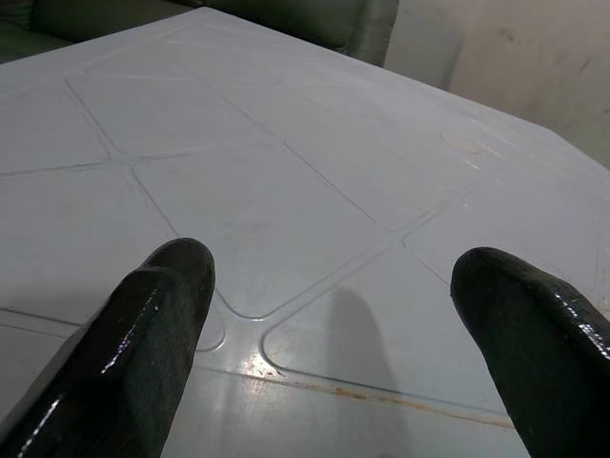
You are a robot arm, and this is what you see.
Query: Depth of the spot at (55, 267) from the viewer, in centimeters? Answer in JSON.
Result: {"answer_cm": 12.0}
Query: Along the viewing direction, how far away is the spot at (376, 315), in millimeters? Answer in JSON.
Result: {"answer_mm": 154}
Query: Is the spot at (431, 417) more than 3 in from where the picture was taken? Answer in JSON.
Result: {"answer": true}
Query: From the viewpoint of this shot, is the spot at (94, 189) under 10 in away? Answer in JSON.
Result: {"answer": true}
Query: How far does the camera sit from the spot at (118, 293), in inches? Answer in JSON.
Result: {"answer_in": 2.7}
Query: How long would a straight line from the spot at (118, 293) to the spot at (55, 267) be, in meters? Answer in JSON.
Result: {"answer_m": 0.069}
